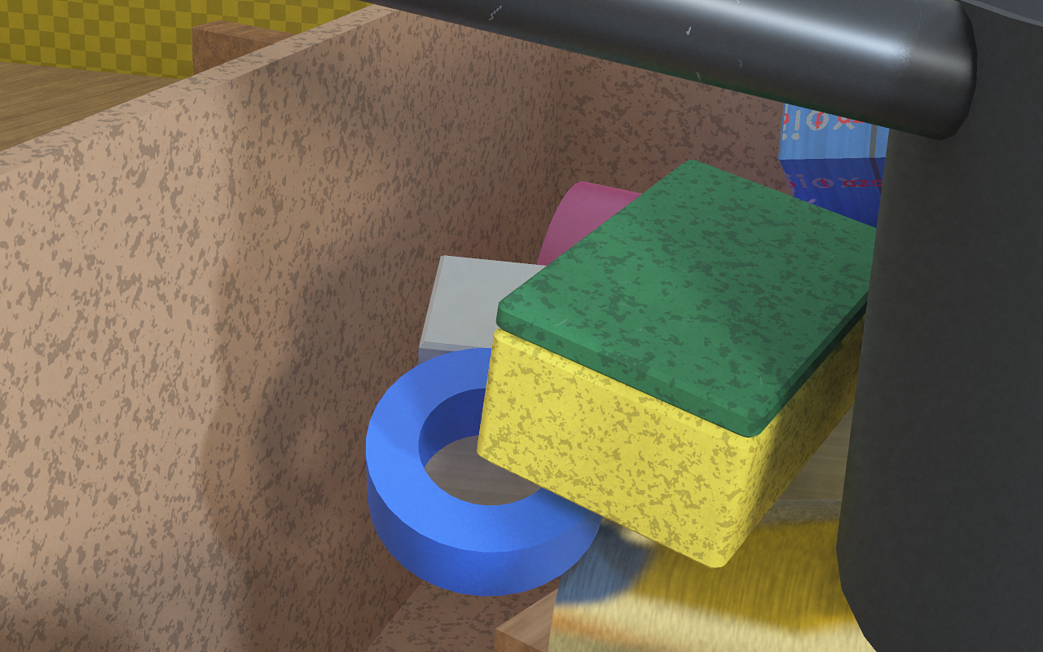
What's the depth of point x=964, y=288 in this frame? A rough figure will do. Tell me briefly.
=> The range from the camera to point x=964, y=288 is 25 cm.
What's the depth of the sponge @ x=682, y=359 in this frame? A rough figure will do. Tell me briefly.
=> The range from the camera to the sponge @ x=682, y=359 is 31 cm.
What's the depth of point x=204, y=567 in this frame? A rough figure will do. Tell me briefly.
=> The range from the camera to point x=204, y=567 is 42 cm.
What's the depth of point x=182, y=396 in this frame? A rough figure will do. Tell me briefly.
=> The range from the camera to point x=182, y=396 is 39 cm.
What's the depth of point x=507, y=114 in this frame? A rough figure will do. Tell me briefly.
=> The range from the camera to point x=507, y=114 is 59 cm.
